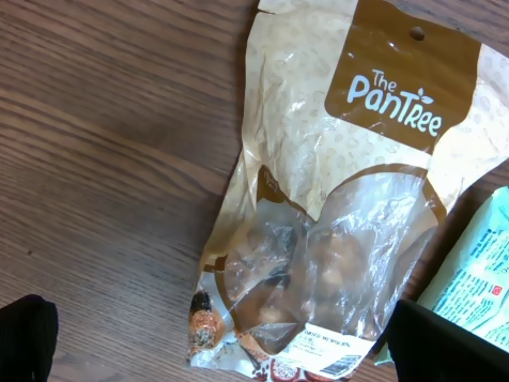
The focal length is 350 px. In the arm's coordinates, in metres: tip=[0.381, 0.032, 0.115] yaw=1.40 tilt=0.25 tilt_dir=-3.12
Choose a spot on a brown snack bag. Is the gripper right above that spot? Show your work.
Brown snack bag: at (389, 105)
Spot straight below the gripper: (224, 211)
Offset right in the image ≈ 0.077 m
Offset up in the image ≈ 0.060 m
Image right, in the arm's axes = (cos(yaw), sin(yaw)) = (cos(1.40), sin(1.40)) = (0.170, 0.985)
Image up, in the arm's axes = (-sin(yaw), cos(yaw)) = (-0.985, 0.170)
Move = offset right × image right + offset up × image up = 0.077 × (0.170, 0.985) + 0.060 × (-0.985, 0.170) = (-0.046, 0.086) m
New position = tip + move = (0.381, 0.032) + (-0.046, 0.086) = (0.335, 0.118) m
Length of the move = √((-0.046)² + 0.086²) = 0.098 m
Lined up (within 0.02 m)? 0.098 ≥ 0.02, so no
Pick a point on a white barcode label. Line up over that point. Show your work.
White barcode label: at (327, 352)
Spot straight below the gripper: (224, 211)
Offset right in the image ≈ 0.059 m
Offset up in the image ≈ -0.070 m
Image right, in the arm's axes = (cos(yaw), sin(yaw)) = (cos(1.40), sin(1.40)) = (0.170, 0.985)
Image up, in the arm's axes = (-sin(yaw), cos(yaw)) = (-0.985, 0.170)
Move = offset right × image right + offset up × image up = 0.059 × (0.170, 0.985) + (-0.070) × (-0.985, 0.170) = (0.079, 0.046) m
New position = tip + move = (0.381, 0.032) + (0.079, 0.046) = (0.460, 0.078) m
Length of the move = √(0.079² + 0.046²) = 0.091 m
Lined up already (within 0.02 m)? 0.091 ≥ 0.02, so no
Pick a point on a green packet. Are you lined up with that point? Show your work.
Green packet: at (491, 290)
Spot straight below the gripper: (224, 211)
Offset right in the image ≈ 0.149 m
Offset up in the image ≈ -0.037 m
Image right, in the arm's axes = (cos(yaw), sin(yaw)) = (cos(1.40), sin(1.40)) = (0.170, 0.985)
Image up, in the arm's axes = (-sin(yaw), cos(yaw)) = (-0.985, 0.170)
Move = offset right × image right + offset up × image up = 0.149 × (0.170, 0.985) + (-0.037) × (-0.985, 0.170) = (0.062, 0.140) m
New position = tip + move = (0.381, 0.032) + (0.062, 0.140) = (0.443, 0.172) m
Length of the move = √(0.062² + 0.140²) = 0.153 m
Lined up (within 0.02 m)? 0.153 ≥ 0.02, so no
